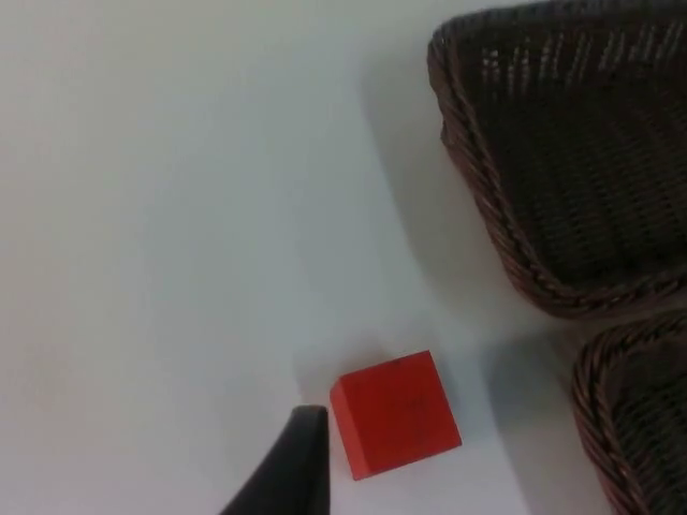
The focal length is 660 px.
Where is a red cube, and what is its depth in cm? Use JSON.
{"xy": [392, 412], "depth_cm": 31.5}
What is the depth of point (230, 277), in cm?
37.9
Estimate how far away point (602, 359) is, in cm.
32.7
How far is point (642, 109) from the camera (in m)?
0.448
